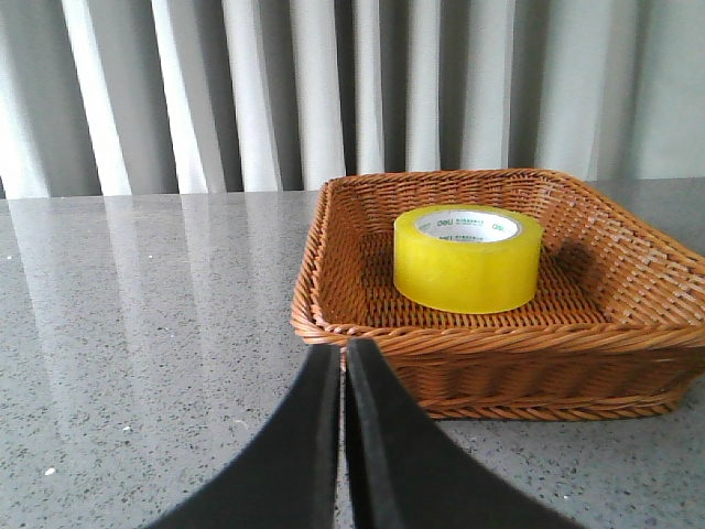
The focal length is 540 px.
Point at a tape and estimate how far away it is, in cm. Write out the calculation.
Location: (468, 258)
Edges: (393, 258), (539, 258)
Span in the image = 539 - 393 = 146 px
Actual span ≈ 10.8 cm
Distance from the camera = focal length · actual span / span in the image = 540 · 10.8 / 146 = 39.9 cm
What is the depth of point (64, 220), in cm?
68.0
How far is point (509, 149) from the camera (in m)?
0.78
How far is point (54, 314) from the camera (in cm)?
44.6
